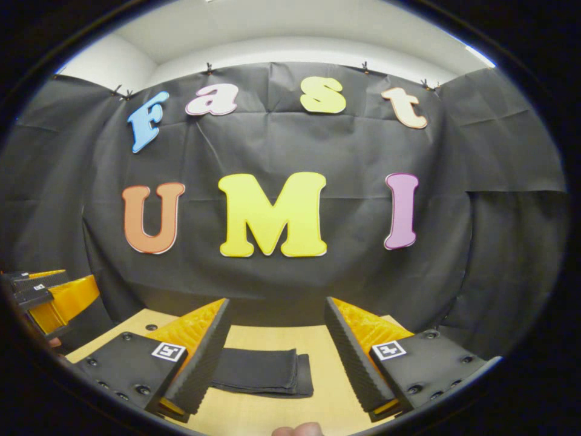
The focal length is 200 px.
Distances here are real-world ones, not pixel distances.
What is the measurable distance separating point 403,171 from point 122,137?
134.9cm

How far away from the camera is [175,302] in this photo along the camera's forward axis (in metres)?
0.64

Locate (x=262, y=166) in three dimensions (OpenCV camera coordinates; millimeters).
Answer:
(-97, -209, 670)

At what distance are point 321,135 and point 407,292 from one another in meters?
0.79

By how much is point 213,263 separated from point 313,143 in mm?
622

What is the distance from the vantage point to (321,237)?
66.2 centimetres

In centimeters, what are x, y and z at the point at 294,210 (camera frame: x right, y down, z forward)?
(1.4, -3.0, 66.8)

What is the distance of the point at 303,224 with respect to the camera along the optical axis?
0.66 m

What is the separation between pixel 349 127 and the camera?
0.68 metres

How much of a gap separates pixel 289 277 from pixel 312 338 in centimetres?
29.4

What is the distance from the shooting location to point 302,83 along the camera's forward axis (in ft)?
2.22

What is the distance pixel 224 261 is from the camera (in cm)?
65.4

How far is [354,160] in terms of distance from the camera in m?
0.67

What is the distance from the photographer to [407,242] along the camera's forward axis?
25.48 inches
